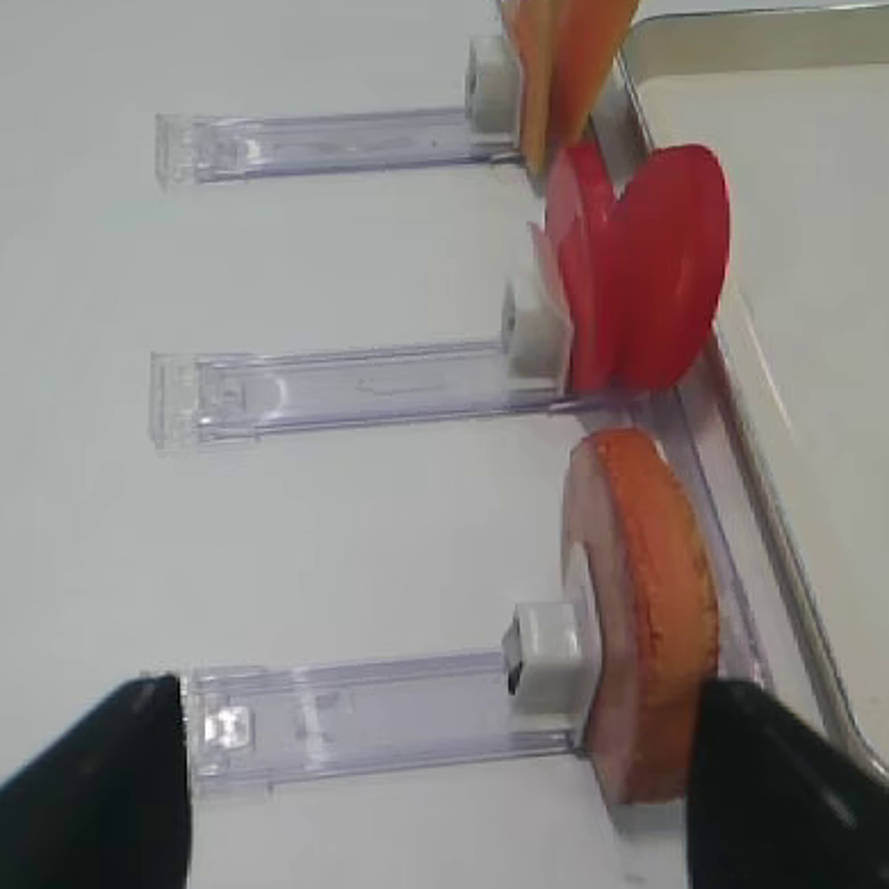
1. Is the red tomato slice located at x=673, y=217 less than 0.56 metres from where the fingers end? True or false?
true
